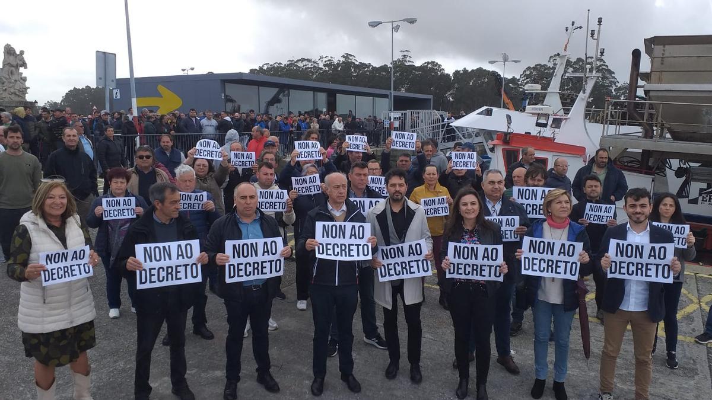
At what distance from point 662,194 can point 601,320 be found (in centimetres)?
227

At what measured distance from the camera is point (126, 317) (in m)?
6.47

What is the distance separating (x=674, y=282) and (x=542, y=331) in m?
1.81

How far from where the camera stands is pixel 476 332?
4.59m

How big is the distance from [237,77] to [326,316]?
25.5m

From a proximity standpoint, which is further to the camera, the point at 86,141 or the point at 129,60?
the point at 129,60

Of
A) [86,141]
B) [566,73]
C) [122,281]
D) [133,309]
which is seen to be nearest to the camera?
[133,309]

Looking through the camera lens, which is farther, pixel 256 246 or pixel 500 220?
pixel 500 220

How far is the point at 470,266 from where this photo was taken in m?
4.54

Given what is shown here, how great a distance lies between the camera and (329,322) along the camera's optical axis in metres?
4.70

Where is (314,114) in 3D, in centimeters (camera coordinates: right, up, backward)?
(-304, 629, -3541)

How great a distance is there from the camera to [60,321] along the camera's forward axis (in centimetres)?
401

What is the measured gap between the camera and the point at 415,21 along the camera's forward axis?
2800 centimetres

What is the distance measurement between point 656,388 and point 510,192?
279 cm

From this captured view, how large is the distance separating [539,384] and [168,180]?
5.38 metres

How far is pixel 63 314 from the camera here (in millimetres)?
4035

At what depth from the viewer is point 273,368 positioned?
528 centimetres

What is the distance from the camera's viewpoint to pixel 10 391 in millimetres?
4742

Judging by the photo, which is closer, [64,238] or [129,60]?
[64,238]

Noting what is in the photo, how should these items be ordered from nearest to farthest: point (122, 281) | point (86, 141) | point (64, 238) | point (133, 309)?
point (64, 238), point (133, 309), point (122, 281), point (86, 141)

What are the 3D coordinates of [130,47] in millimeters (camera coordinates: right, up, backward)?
(-7915, 5360, -16906)

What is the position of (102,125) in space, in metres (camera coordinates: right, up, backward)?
(-9.70, 2.84, -18.39)

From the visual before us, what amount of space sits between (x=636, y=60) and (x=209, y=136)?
14.3 metres
